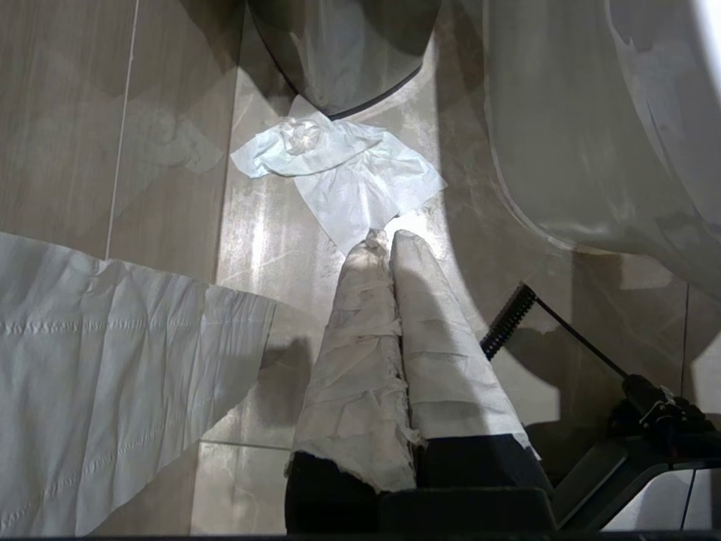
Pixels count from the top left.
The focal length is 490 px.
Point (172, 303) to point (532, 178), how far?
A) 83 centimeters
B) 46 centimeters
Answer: B
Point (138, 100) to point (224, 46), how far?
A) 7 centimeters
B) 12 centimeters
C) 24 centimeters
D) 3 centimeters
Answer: C
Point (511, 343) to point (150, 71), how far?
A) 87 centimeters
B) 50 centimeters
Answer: B
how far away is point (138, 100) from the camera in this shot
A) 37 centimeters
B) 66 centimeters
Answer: A
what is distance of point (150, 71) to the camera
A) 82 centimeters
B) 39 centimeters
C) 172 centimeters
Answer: B
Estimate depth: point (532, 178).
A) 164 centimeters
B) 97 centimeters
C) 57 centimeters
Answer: C
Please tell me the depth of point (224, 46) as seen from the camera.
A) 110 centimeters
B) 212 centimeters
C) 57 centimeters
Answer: C
